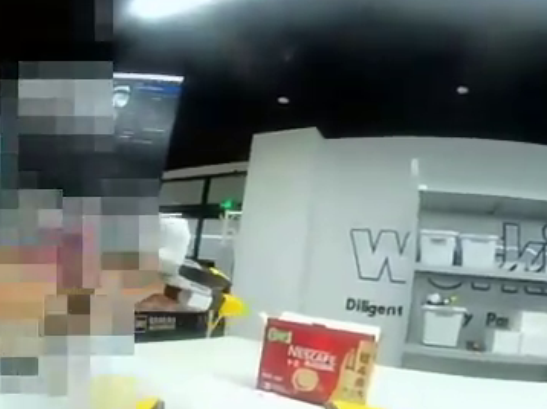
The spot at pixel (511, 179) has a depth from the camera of 2.44m.
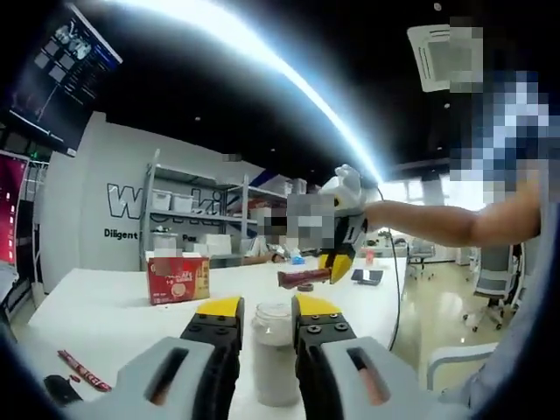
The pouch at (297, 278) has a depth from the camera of 0.22m.
